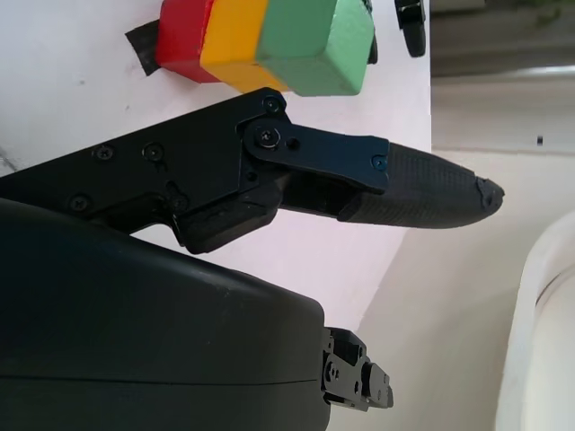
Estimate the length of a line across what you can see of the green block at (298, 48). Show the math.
Physical size ≈ 6.5 cm
Edges: (258, 48), (369, 48)
Size in pixels = 369 - 258 = 111 px
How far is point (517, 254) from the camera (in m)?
0.841
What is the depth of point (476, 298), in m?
0.771
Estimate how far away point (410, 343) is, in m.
0.711
